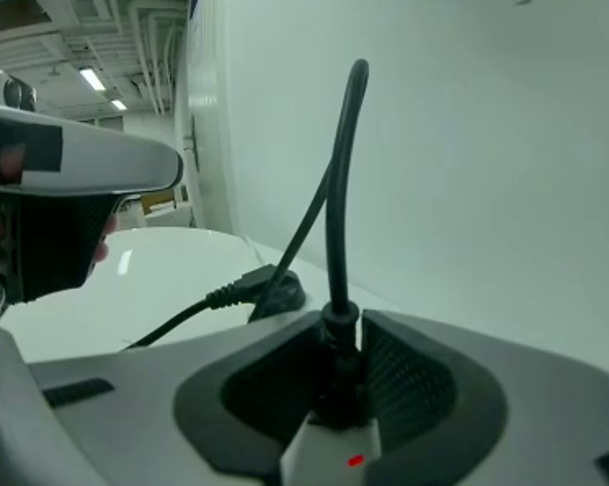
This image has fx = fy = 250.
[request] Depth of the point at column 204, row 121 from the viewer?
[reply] It's 0.720 meters away.
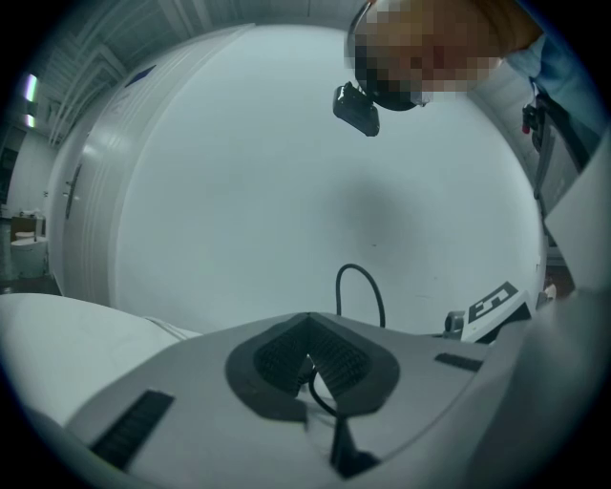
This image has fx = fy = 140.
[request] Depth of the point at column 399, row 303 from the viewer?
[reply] It's 0.269 meters away.
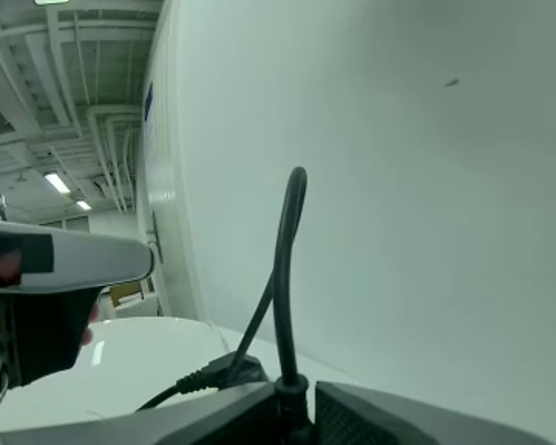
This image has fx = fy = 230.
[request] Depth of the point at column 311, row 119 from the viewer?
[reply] It's 0.221 meters away.
